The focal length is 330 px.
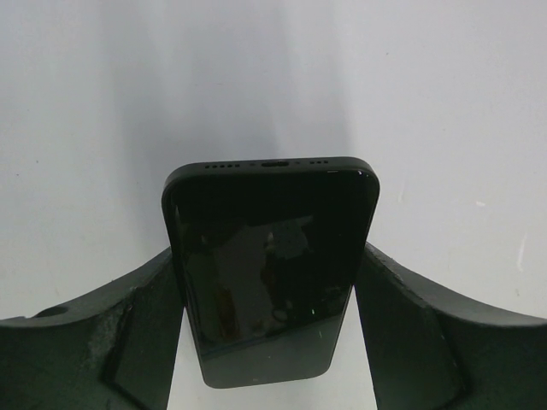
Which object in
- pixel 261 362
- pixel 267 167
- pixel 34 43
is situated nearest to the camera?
pixel 267 167

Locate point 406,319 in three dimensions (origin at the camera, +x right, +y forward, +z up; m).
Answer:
(0.035, 0.090, -0.030)

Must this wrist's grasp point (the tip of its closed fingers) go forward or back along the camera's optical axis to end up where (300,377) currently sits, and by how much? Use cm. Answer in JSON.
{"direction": "forward", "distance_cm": 2.5}

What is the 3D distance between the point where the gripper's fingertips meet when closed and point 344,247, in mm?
38

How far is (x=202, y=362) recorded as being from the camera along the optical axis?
159 millimetres

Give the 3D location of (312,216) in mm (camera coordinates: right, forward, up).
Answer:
(12, 112, -3)

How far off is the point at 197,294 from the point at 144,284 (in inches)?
1.52

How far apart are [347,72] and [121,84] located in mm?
123

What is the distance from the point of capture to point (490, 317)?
0.067 meters

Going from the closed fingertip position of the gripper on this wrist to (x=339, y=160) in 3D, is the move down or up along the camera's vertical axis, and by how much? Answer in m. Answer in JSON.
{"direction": "up", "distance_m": 0.033}

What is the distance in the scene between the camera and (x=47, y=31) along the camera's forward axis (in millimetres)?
181

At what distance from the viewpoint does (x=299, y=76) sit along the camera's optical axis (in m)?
0.176

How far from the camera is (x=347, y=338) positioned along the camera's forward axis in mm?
193

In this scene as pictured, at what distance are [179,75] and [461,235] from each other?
0.177 metres

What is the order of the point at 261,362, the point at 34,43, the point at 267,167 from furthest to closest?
the point at 34,43
the point at 261,362
the point at 267,167

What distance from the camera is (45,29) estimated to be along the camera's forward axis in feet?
0.594

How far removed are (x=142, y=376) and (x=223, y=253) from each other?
0.146 ft

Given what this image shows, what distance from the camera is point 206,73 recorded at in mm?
179

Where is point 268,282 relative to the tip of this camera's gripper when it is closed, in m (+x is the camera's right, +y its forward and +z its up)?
(-0.001, -0.019, -0.011)

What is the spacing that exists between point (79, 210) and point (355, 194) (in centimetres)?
16.5

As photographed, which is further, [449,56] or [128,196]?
[128,196]

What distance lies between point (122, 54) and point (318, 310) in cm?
16.8

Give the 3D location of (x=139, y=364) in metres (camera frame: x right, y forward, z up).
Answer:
(-0.037, 0.089, -0.042)

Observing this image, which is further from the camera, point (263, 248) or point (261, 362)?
point (261, 362)

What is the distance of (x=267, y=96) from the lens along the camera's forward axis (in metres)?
0.179

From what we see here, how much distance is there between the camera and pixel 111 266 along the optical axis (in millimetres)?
197
